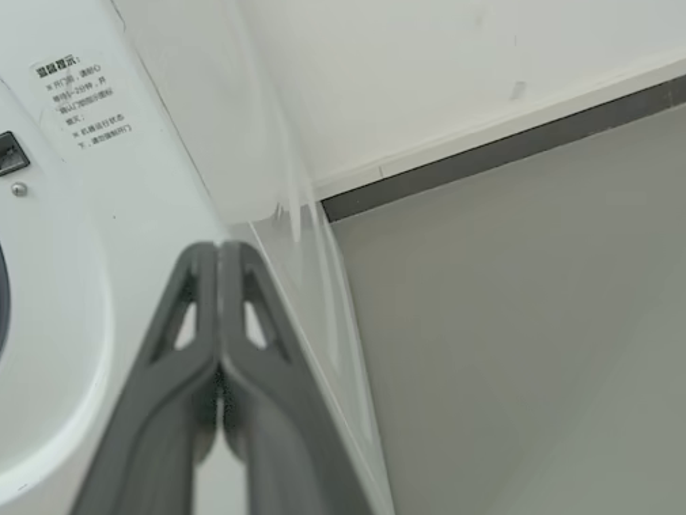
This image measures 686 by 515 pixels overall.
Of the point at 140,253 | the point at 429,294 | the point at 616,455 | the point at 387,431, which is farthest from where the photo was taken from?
the point at 429,294

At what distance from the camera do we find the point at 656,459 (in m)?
0.64

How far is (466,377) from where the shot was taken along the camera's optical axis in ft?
2.55

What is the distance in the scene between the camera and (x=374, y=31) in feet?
3.08

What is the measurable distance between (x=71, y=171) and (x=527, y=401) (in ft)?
1.80

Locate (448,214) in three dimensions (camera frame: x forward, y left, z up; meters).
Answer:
(1.025, -0.149, 0.065)

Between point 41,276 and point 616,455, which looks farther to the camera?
point 616,455

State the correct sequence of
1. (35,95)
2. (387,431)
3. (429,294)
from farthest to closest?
1. (429,294)
2. (387,431)
3. (35,95)

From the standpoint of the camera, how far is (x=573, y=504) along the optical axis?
24.82 inches

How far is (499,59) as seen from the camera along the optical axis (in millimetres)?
976

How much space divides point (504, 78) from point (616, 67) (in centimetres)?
14.9

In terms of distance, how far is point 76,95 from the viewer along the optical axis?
308 mm

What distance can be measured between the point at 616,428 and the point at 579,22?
0.55 m

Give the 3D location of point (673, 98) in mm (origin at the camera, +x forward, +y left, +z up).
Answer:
(1029, -456, 226)

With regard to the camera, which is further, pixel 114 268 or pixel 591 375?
pixel 591 375

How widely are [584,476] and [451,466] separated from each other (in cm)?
11.7

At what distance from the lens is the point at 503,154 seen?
3.453ft

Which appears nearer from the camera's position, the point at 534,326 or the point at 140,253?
the point at 140,253

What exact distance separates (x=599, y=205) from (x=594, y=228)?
47 millimetres

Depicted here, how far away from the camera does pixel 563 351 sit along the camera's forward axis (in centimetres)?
76.7

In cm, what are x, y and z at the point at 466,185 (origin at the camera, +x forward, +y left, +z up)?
(106.4, -18.1, 11.1)

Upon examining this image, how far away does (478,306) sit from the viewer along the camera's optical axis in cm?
85.7

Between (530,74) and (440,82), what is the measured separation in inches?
4.78
